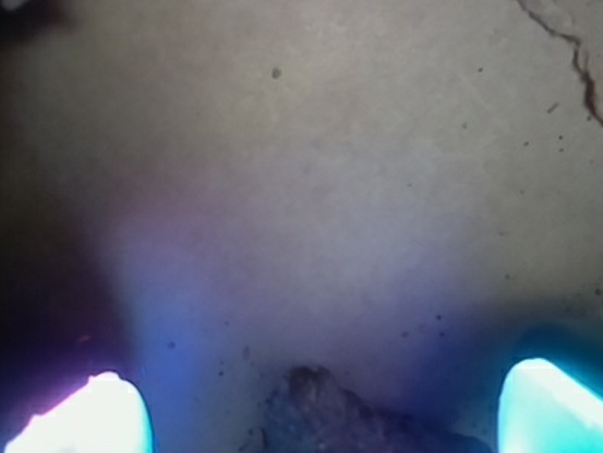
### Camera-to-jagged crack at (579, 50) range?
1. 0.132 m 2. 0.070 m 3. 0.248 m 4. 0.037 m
2

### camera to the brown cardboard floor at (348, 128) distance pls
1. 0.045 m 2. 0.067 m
2

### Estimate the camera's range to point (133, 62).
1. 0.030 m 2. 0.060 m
2

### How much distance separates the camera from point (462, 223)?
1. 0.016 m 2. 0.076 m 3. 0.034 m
2

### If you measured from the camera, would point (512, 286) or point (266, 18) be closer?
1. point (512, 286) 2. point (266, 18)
2

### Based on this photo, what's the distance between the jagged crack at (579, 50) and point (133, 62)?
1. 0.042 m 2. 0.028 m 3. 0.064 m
3

